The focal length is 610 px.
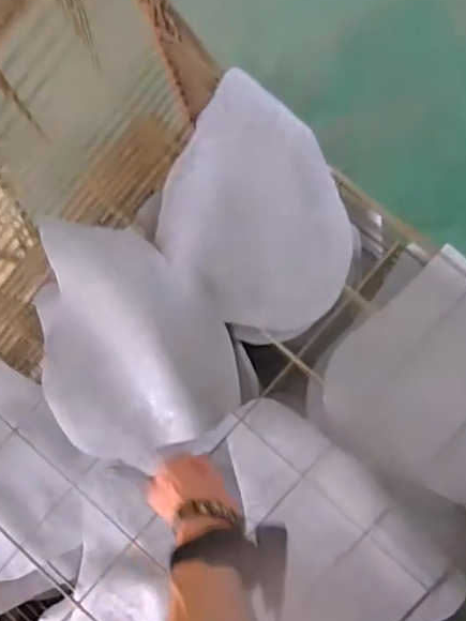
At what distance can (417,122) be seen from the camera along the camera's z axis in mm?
1334

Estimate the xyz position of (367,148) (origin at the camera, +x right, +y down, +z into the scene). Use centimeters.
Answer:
(28.9, -33.8, 138.1)

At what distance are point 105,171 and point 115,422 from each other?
0.355m

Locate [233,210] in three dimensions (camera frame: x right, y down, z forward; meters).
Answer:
(0.000, -0.113, 0.748)

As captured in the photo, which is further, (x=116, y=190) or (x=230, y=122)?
(x=116, y=190)

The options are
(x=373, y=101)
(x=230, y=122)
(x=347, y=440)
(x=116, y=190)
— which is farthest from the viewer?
(x=373, y=101)

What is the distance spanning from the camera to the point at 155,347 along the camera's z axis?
2.401 ft

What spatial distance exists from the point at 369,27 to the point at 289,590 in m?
1.183

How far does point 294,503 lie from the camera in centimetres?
70.1

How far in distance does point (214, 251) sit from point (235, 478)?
27.7 centimetres

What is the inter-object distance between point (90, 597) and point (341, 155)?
1047 millimetres

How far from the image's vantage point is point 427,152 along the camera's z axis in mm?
1330

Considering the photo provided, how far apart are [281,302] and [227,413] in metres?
0.149

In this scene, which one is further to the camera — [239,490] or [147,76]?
[147,76]

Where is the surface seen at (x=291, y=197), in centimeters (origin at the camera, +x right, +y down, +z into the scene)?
(6.9, -12.8, 74.6)

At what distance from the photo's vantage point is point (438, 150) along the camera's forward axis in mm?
1320

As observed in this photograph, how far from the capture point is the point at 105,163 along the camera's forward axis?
88.5 centimetres

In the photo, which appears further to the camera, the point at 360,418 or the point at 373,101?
the point at 373,101

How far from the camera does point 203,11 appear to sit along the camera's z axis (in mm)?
1440

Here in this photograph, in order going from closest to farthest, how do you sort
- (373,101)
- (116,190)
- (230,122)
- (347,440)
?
(347,440) < (230,122) < (116,190) < (373,101)

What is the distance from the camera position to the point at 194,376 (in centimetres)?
73.5

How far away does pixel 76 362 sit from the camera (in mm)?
744

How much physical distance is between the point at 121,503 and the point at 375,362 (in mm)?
358
